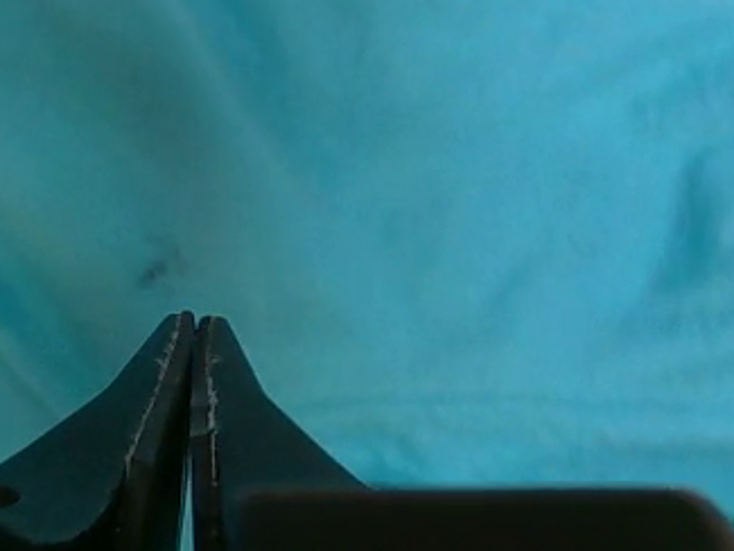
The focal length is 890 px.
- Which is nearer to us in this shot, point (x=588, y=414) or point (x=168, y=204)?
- Point (x=168, y=204)
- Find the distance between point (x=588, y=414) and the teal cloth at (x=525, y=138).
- About 2.5 inches
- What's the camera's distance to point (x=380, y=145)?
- About 7.3 inches
